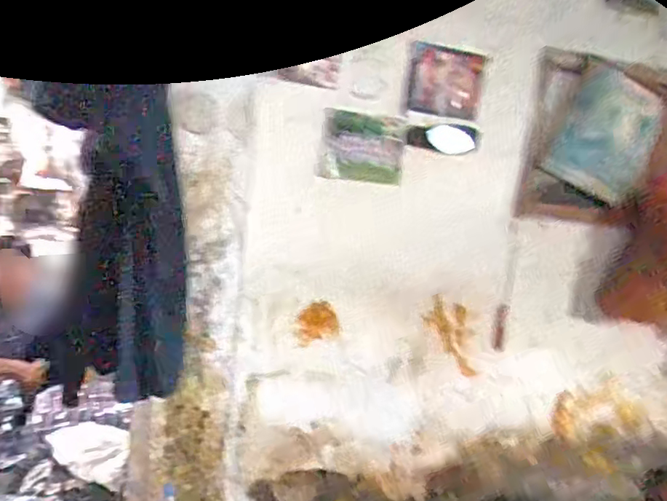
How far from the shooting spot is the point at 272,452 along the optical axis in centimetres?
178.5

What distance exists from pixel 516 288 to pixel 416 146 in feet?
1.867

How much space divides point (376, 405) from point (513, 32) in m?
1.179

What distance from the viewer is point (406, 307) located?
1785 mm

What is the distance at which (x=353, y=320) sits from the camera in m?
1.736

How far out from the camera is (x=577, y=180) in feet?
5.288

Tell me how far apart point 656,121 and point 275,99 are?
38.28 inches

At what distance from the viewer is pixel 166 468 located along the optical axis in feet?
5.634

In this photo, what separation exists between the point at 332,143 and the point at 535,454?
1348 mm

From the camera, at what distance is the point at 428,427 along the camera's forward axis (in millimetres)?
1833

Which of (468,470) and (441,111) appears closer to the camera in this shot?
(441,111)

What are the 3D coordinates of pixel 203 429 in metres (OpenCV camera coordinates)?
(-0.392, 0.537, 1.715)

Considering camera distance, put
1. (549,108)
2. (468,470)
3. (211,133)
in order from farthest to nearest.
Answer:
1. (468,470)
2. (549,108)
3. (211,133)

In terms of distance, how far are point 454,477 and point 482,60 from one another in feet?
4.273

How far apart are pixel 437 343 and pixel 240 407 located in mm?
655

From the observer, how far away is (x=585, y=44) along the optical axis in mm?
1579

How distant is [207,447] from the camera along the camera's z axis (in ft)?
5.657

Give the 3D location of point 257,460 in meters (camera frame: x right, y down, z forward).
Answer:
(-0.235, 0.653, 1.773)

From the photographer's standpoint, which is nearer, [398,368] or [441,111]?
[441,111]

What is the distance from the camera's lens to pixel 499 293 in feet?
5.689

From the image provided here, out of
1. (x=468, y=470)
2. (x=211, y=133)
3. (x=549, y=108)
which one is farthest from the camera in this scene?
(x=468, y=470)

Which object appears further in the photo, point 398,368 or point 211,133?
point 398,368

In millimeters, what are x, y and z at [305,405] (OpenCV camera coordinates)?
(-88, 477, 1761)
